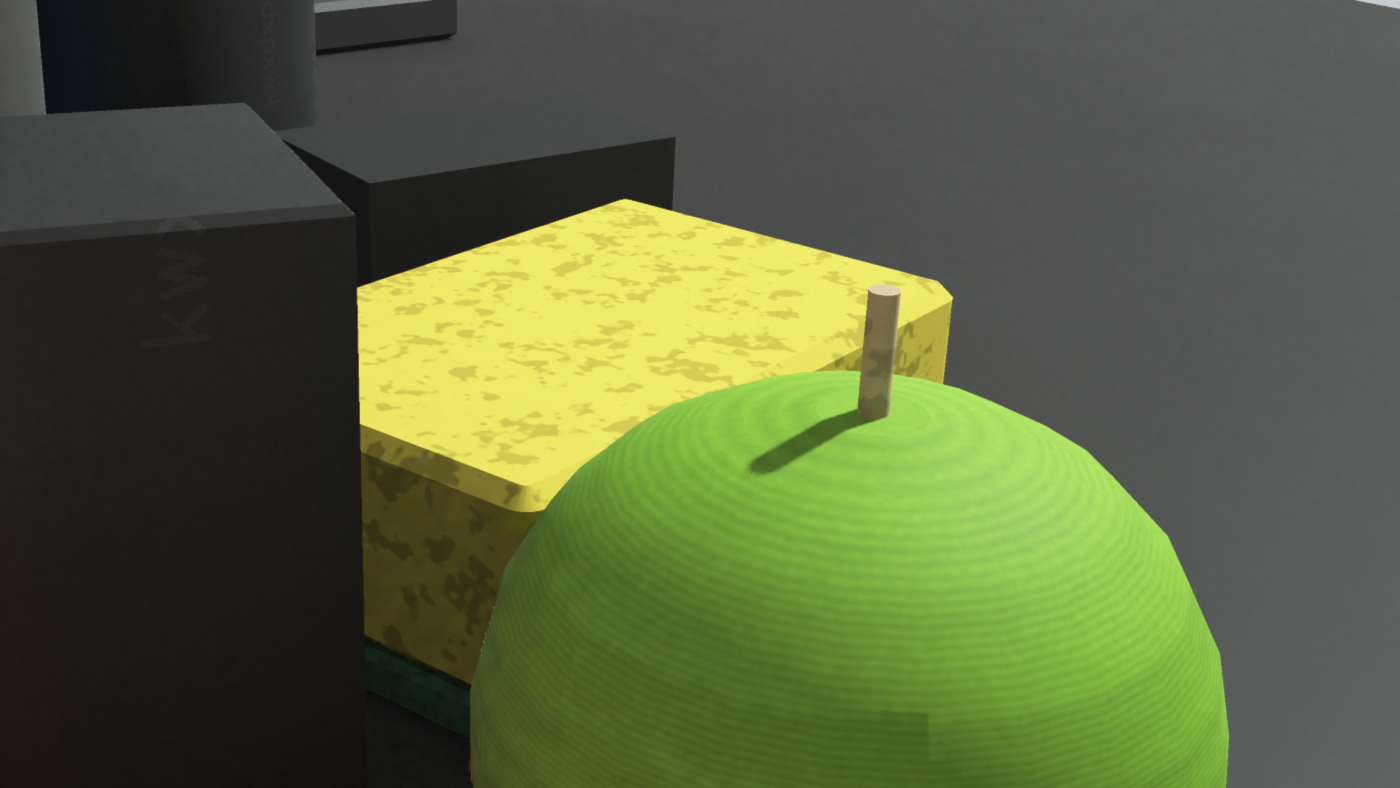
point x=1161, y=744 range from camera:
13.3 cm.
point x=644, y=590 camera distance:
13.3 cm.
true distance point x=291, y=487 to point x=644, y=590:
3.1 cm.
depth order point x=291, y=487 vs point x=1217, y=180 - farther:
Point x=1217, y=180.
farther from camera (point x=983, y=660 vs point x=303, y=590):
Point x=303, y=590.
